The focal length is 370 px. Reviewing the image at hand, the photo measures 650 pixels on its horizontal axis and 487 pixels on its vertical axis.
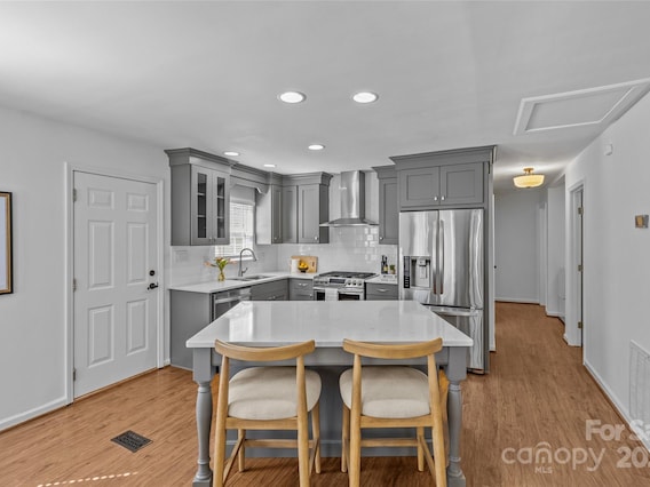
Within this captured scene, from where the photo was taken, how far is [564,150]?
12.8 feet

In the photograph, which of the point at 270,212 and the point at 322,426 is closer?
the point at 322,426

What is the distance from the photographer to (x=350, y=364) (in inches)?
79.4

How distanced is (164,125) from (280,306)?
74.1 inches

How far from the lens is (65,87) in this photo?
8.11ft

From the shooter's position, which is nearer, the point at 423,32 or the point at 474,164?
the point at 423,32

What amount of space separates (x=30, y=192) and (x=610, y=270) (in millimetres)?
4826

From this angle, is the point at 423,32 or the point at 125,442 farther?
the point at 125,442

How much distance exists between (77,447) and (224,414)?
59.2 inches

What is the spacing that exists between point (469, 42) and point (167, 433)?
318cm

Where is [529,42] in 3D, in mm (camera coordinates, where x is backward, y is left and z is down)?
(-1811, -1026, -1008)

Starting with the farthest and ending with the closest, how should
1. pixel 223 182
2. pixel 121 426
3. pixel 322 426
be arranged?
pixel 223 182
pixel 121 426
pixel 322 426

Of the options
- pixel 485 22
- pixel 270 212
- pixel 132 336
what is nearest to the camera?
pixel 485 22

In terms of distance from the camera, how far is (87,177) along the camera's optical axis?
3.42 m

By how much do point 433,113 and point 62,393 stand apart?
152 inches

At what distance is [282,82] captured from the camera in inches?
91.9

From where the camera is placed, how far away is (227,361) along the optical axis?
184 centimetres

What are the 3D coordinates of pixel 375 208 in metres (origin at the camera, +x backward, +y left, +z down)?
(-5.39, -0.75, -0.51)

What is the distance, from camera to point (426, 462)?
2.27 meters

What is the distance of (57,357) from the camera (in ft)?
10.5

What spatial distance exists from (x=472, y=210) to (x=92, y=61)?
3.43m

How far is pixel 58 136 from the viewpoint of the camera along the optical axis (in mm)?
3182

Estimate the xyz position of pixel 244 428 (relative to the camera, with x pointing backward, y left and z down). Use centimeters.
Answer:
(-188, 41, 93)
